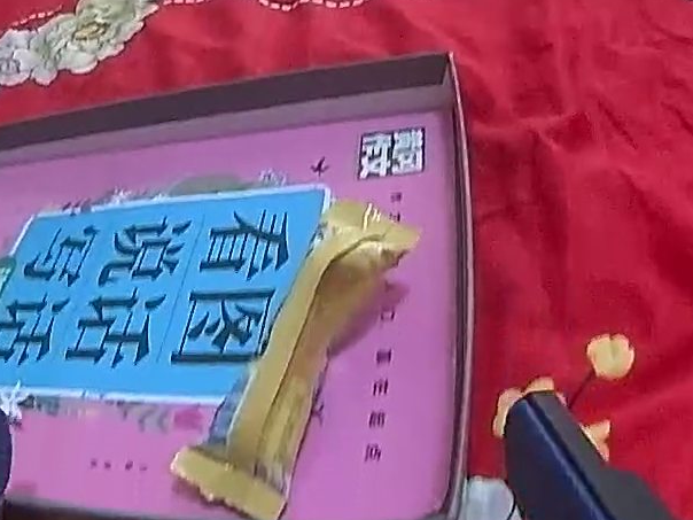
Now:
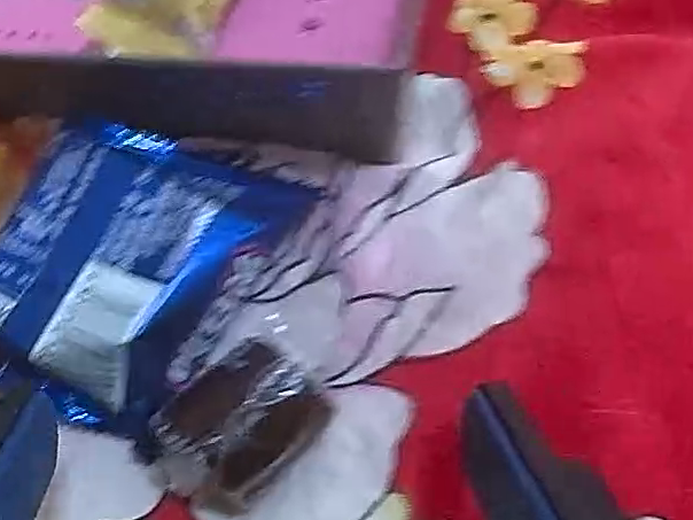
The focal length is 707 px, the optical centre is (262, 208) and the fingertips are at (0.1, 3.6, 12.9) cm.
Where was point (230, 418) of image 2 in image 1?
out of view
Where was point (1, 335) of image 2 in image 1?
out of view
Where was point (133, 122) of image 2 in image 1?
out of view
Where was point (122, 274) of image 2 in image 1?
out of view
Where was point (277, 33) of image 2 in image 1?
[344, 465]
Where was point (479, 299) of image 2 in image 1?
out of view
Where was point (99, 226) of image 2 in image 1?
out of view
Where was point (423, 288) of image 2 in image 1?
out of view
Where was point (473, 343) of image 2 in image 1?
out of view
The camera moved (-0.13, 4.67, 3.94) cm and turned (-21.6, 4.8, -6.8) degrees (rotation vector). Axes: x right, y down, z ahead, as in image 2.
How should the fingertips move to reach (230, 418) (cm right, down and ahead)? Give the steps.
In image 1: out of view, so can't triangulate
Estimated depth: about 12.7 cm
Right of the camera = (x - centre x) * depth / focal length = (230 - 262) * 12.7 / 707 = -0.6 cm
Down from the camera = (y - centre y) * depth / focal length = (418 - 208) * 12.7 / 707 = 3.8 cm
Offset = (right, down, depth) - fingertips = (-0.6, 3.8, 12.7) - (0.1, 3.6, 12.9) = (-0.7, 0.2, -0.2) cm
Between the fingers? yes
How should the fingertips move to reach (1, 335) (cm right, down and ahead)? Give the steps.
In image 1: out of view, so can't triangulate
Estimated depth: about 14.8 cm
Right of the camera: about -5.8 cm
Down from the camera: about 2.8 cm
Offset = (right, down, depth) - fingertips = (-5.8, 2.8, 14.8) - (0.1, 3.6, 12.9) = (-5.9, -0.8, 1.9) cm
Between the fingers? no
